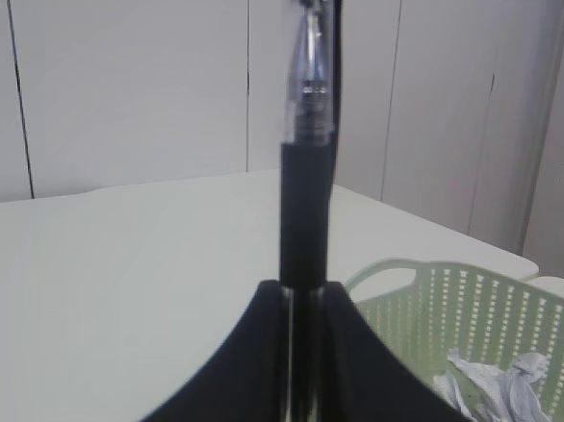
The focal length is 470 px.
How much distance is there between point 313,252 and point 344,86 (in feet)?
3.260

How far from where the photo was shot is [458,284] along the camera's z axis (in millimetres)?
362

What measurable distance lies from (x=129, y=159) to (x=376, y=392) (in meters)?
0.806

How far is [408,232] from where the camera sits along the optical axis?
67.6 cm

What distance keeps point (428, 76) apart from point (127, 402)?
107.9 cm

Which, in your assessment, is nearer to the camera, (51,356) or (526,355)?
(526,355)

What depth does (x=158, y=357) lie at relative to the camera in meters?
0.389

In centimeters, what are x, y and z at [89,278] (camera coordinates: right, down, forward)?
(-20.3, 7.1, 51.1)

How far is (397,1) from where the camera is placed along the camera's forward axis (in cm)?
105.5

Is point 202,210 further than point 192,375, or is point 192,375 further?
point 202,210

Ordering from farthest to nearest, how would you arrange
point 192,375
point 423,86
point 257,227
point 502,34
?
point 502,34
point 423,86
point 257,227
point 192,375

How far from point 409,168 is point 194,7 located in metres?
0.699

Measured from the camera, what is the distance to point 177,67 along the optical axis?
0.816 meters

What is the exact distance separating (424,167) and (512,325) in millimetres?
989

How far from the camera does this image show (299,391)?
0.345ft

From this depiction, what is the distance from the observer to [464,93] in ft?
4.202

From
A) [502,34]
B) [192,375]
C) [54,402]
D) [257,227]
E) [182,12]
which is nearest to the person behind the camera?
[54,402]

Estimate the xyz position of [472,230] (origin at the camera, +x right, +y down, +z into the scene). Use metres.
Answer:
(0.604, 0.061, 1.503)

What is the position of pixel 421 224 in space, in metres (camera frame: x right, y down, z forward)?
(0.209, 0.020, 0.708)

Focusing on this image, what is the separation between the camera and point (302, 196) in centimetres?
9.4

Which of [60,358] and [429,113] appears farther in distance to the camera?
[429,113]

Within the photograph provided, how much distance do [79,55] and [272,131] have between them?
0.383 metres

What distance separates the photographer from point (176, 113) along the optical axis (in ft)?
2.760
